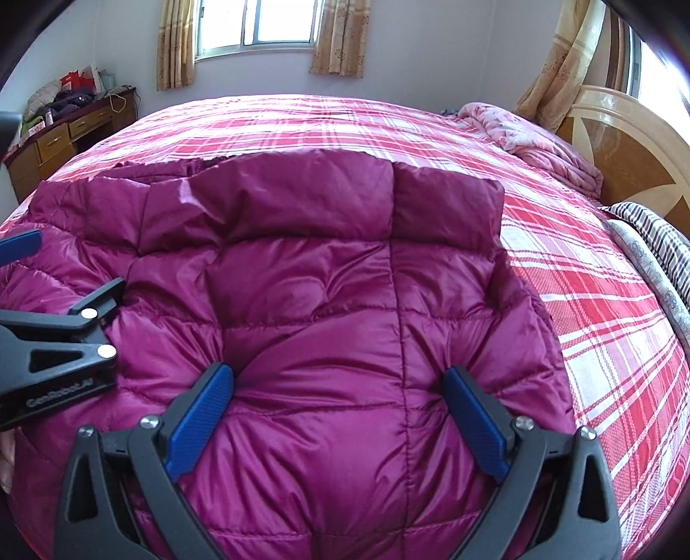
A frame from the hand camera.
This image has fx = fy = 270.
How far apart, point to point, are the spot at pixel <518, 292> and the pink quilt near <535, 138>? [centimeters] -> 87.5 centimetres.
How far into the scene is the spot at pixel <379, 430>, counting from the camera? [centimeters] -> 8.7 centimetres.
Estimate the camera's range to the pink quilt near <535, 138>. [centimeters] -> 56.8 centimetres.
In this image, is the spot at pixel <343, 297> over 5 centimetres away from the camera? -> Yes.
